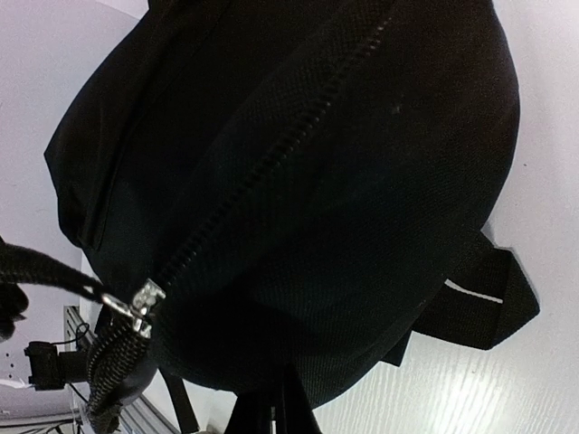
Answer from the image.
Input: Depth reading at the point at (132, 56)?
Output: 170mm
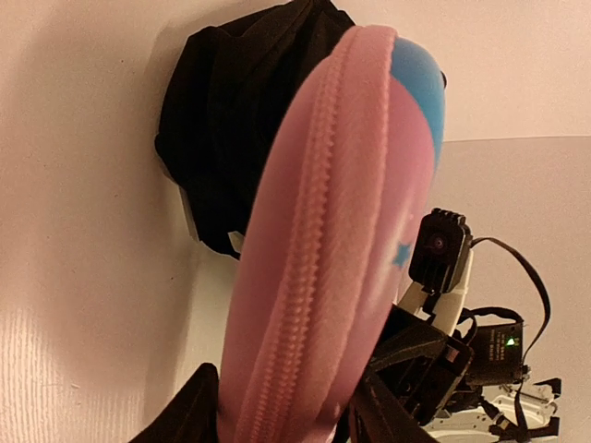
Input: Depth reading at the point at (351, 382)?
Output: 66mm
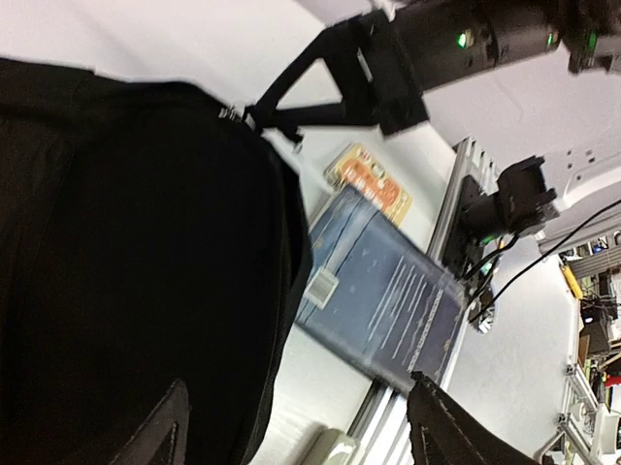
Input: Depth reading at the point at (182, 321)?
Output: 212mm
